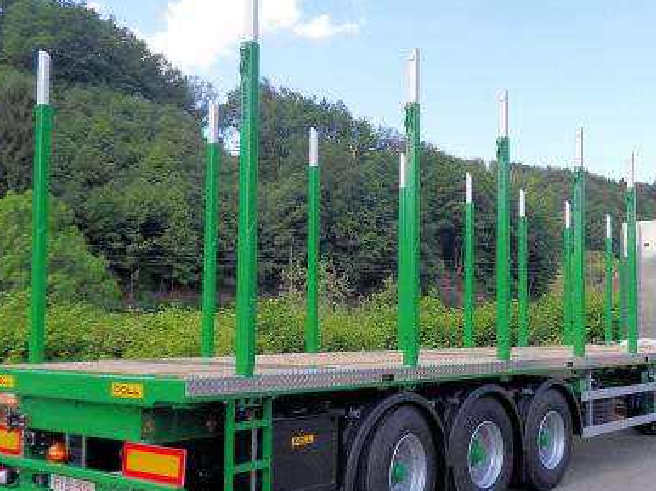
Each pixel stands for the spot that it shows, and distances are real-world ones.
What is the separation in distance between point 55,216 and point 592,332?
110 ft

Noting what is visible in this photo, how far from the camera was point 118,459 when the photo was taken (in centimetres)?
473

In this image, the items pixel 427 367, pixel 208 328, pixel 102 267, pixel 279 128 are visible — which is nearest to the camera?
pixel 427 367

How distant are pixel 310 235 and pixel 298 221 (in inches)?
1532

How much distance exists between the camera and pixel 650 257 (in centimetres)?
1159

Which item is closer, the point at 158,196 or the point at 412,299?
the point at 412,299

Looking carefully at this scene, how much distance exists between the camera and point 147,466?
13.6 feet

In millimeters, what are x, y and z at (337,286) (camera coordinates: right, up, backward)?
(312, -1274, -23077)

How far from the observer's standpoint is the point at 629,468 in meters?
8.13

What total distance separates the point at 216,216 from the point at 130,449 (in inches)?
136

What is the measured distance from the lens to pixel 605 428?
26.0ft

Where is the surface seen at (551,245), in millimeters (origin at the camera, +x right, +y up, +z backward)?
(8539, 9, -27473)

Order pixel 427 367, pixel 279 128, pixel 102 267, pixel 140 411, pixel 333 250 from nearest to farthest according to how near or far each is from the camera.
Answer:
pixel 140 411, pixel 427 367, pixel 102 267, pixel 333 250, pixel 279 128

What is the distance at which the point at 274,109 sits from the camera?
215 ft

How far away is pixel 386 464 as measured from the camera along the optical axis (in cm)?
520

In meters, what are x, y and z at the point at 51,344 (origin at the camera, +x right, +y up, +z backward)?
(-3.71, -1.34, -10.46)

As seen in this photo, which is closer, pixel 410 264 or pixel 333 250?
pixel 410 264

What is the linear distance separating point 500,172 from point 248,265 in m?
3.13

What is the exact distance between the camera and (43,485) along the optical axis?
15.9 feet

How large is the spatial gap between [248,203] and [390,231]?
4783 cm

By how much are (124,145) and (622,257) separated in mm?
62843

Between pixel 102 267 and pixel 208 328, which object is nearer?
pixel 208 328

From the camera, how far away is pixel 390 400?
5.29 meters
